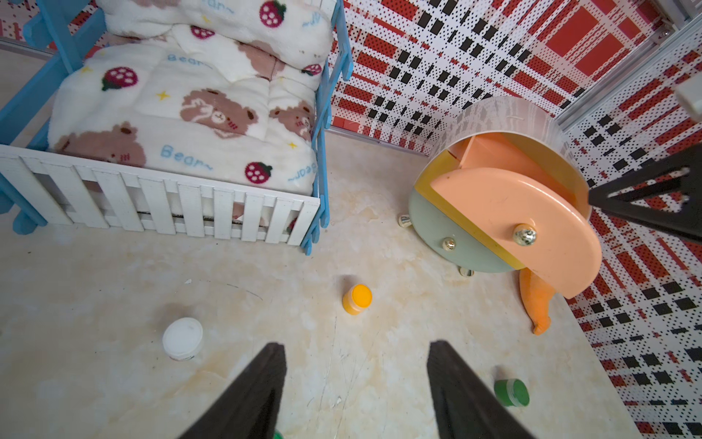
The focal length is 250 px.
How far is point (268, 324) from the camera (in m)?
0.30
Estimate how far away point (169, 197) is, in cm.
26.0
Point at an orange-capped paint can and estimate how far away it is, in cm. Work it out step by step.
Pixel: (357, 299)
Endpoints: (345, 310), (369, 288)
Span in pixels = sqrt((369 - 345)^2 + (310 - 288)^2) = 33 px
Physical span ≈ 4.3 cm
Depth = focal length * physical span / span in pixels = 250 * 4.3 / 33 = 32.6 cm
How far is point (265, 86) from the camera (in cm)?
38.1
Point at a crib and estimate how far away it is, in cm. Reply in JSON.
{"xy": [110, 172], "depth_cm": 22.1}
